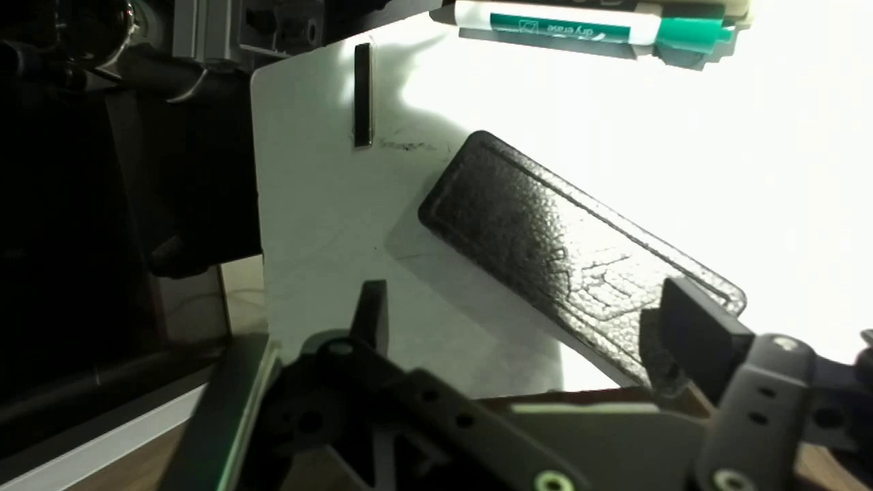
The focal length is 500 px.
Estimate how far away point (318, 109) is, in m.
0.276
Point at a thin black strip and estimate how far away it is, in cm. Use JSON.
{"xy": [363, 95], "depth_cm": 26.6}
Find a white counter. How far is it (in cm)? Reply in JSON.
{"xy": [314, 204], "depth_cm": 27.4}
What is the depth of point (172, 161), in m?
0.349
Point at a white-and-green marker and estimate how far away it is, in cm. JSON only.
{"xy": [573, 27], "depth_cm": 22.5}
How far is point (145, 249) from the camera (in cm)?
36.7
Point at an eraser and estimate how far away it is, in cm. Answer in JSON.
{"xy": [505, 217], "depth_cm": 21.0}
